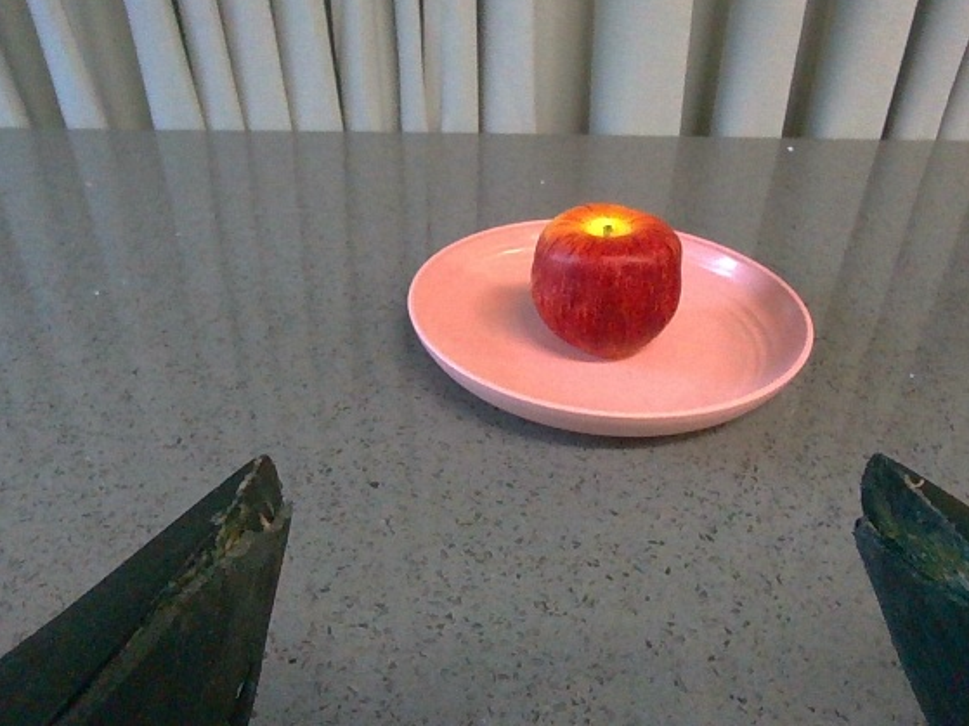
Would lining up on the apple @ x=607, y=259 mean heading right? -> yes
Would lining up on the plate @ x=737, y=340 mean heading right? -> yes
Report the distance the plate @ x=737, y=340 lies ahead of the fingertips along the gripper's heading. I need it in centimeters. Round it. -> 22 centimeters
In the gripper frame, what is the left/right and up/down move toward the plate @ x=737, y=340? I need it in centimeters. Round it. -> 11 centimeters to the right / 11 centimeters down
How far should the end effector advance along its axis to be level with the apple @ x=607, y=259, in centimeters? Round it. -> 20 centimeters
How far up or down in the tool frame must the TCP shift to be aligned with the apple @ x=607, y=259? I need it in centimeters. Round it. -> 6 centimeters down
